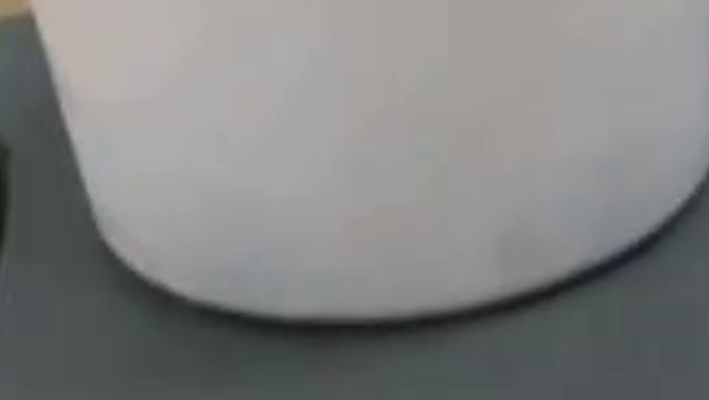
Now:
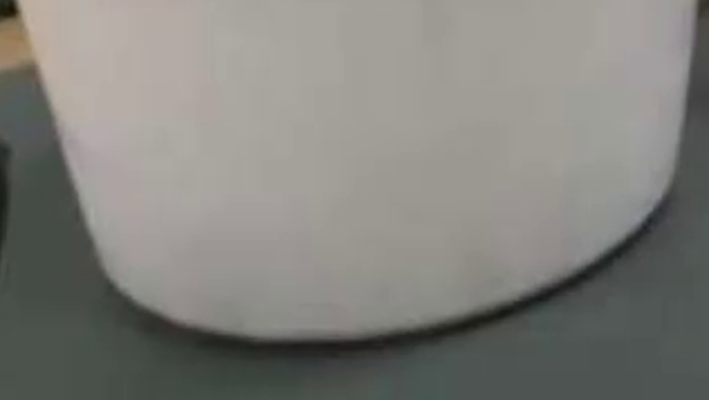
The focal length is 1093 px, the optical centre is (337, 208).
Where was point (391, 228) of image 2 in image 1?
[420, 203]
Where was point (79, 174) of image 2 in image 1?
[79, 132]
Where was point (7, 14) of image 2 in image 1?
out of view
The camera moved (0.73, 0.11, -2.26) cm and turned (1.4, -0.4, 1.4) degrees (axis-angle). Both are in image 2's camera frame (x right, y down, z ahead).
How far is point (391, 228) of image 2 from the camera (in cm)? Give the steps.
Same point in image 1: (420, 203)
Lens distortion: small
Corrected for the turn = (420, 203) rotated by (-1.4, 0.4, -1.4) degrees = (428, 228)
Parallax in x = 428 - 391 = 37 px
Pixels from centre = 428 - 337 = 91 px
Depth = (focal length * move right - pixels from centre * move ahead) / parallax = (1093 * 0.73 - 91 * (-2.26)) / 37 = (797.89 - (-205.66)) / 37 = 1003.55 / 37 = 27.1 cm
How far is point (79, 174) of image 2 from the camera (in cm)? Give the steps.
Same point in image 1: (79, 132)
Lens distortion: small, but non-square pixels can throw off triangulation
Depth by eye ~ 31.3 cm
